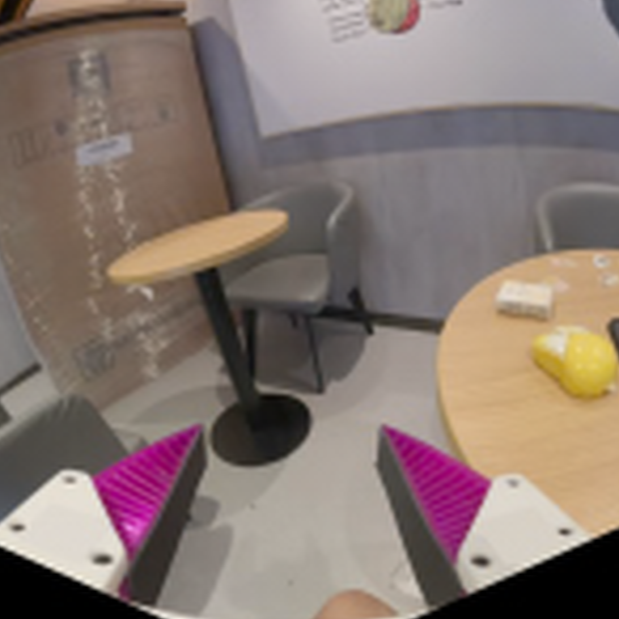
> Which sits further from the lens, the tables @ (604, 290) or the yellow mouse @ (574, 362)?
tables
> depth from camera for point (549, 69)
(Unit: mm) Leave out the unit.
886
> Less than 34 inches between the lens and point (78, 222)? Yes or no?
No.
